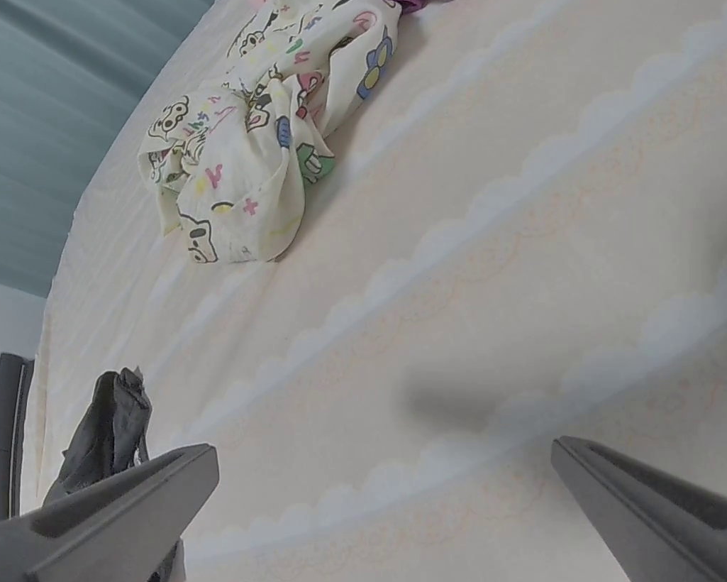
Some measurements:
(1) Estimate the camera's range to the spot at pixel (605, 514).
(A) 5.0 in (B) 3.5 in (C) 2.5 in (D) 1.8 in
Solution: C
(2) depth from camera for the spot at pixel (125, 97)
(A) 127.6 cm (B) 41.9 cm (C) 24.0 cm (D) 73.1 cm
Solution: A
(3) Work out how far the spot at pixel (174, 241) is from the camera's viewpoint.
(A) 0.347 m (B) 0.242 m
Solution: A
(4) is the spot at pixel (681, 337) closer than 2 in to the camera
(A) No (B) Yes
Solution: A
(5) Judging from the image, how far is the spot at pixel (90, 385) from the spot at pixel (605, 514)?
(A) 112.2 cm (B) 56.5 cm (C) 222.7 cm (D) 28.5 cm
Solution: B
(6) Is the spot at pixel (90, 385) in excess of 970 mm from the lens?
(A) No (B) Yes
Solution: A
